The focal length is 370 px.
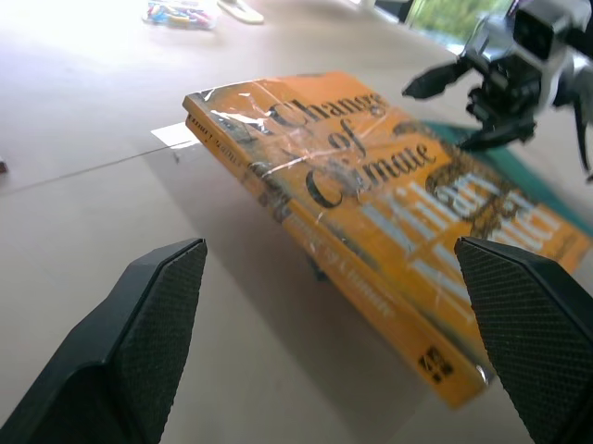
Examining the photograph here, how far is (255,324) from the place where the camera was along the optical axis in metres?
0.178

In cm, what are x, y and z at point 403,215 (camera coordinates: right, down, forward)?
(5.8, -0.4, 19.9)

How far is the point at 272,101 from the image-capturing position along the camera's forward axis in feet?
0.811

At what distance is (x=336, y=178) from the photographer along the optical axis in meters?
0.206

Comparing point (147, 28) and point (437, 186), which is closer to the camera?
point (437, 186)

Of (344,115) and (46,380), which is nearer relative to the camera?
(46,380)

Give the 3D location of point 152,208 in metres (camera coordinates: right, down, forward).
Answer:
(-0.085, -0.009, 0.215)

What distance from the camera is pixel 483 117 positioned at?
0.353 m

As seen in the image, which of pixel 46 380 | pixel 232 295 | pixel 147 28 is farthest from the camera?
pixel 147 28

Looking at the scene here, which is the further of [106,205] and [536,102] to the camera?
[536,102]

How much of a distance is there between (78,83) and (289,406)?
11.12 inches

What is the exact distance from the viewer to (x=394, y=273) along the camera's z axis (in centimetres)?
16.4

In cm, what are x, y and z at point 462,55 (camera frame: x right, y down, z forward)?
(15.9, -16.1, 34.7)

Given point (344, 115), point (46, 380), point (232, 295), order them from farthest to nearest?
point (344, 115) → point (232, 295) → point (46, 380)

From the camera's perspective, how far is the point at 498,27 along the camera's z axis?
319 millimetres

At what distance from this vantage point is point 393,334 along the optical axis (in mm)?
156

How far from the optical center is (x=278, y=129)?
0.740 ft

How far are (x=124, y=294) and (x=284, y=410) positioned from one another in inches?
4.37

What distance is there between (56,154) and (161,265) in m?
0.197

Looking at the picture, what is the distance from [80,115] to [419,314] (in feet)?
0.844

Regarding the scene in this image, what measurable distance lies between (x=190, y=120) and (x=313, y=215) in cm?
10.9

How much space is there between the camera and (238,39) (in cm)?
43.0

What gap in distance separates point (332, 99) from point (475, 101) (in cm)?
17.3
